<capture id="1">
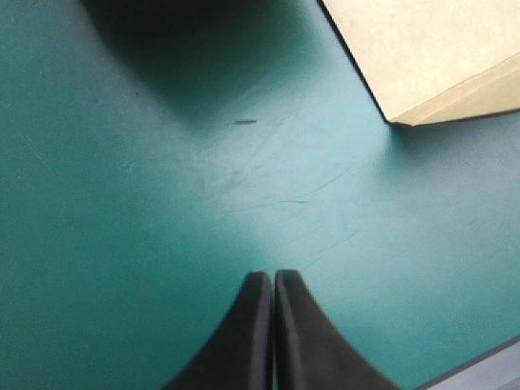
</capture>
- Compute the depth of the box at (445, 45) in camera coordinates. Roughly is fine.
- 21 centimetres, roughly.
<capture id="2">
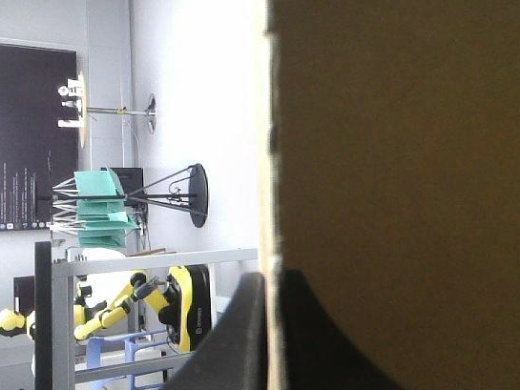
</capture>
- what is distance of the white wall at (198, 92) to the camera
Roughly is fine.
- 350 centimetres.
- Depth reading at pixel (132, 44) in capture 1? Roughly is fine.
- Depth: 20 centimetres.
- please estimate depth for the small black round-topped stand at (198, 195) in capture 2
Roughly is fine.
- Somewhere near 343 centimetres.
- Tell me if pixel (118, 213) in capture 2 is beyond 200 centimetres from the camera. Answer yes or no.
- yes
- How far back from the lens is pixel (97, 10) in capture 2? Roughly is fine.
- 475 centimetres from the camera.
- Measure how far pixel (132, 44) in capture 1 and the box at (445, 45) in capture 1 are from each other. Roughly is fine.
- Estimated: 14 centimetres.
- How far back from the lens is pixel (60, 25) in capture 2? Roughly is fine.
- It's roughly 458 centimetres from the lens.
